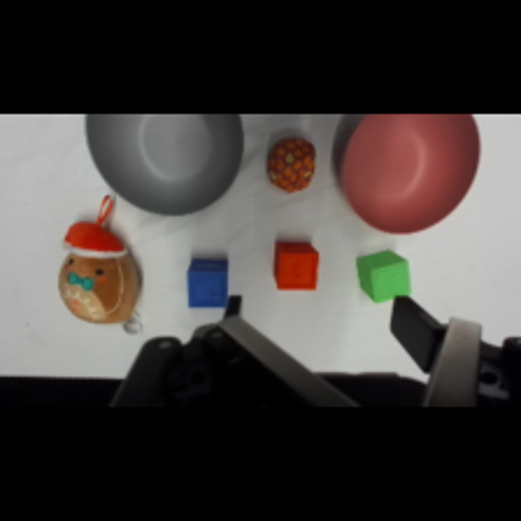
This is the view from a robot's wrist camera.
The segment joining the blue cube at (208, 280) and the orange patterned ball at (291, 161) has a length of 7.5 inches.
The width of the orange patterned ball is 2.2 inches.
